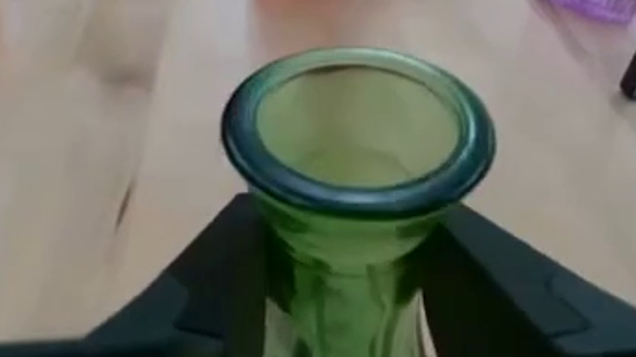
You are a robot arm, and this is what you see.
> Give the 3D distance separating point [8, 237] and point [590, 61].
315 mm
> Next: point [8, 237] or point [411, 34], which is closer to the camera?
point [8, 237]
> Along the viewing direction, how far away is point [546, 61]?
348 mm
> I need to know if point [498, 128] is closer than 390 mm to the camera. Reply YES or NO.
YES
